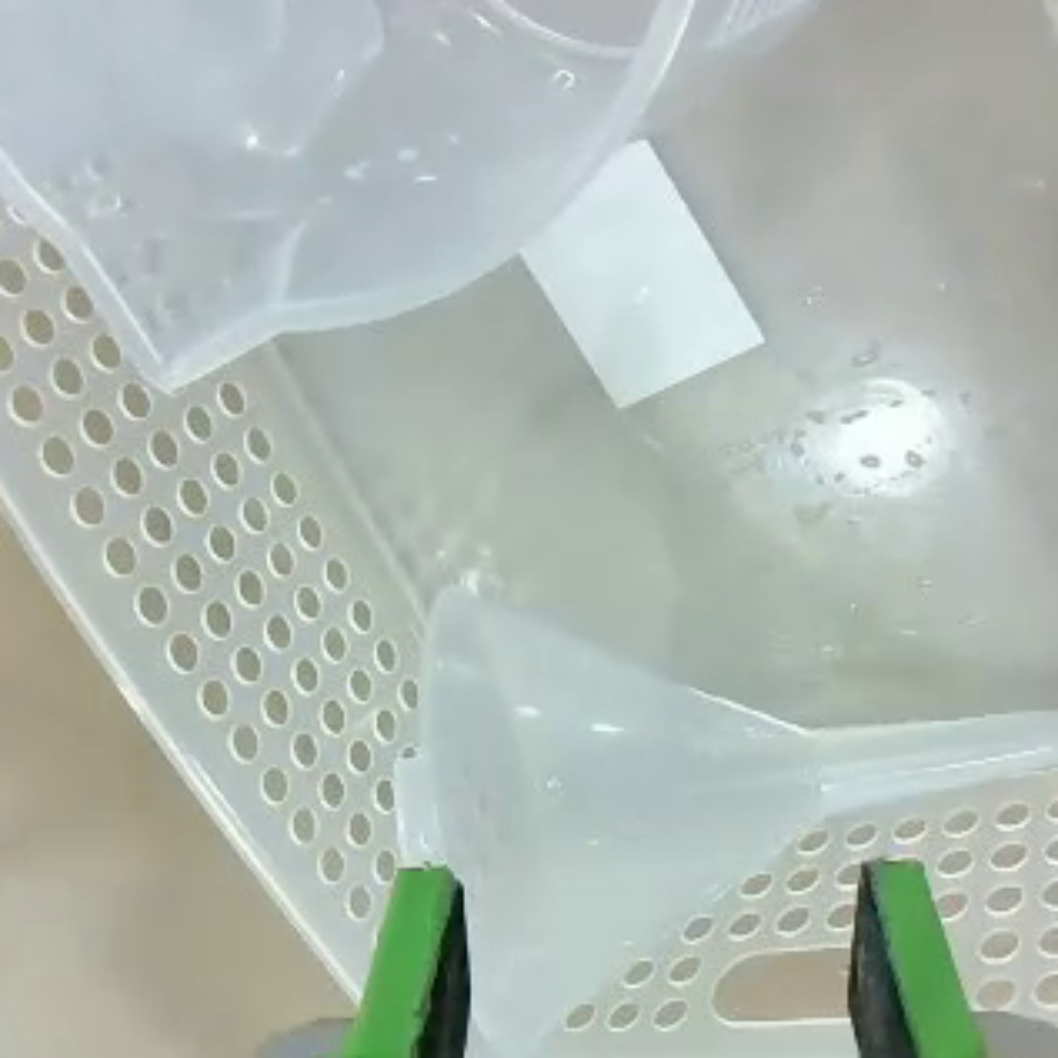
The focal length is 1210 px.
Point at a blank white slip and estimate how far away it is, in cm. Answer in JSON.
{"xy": [639, 312], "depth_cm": 23.3}
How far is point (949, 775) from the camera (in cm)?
26.6
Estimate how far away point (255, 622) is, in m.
0.258
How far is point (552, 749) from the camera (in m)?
0.283
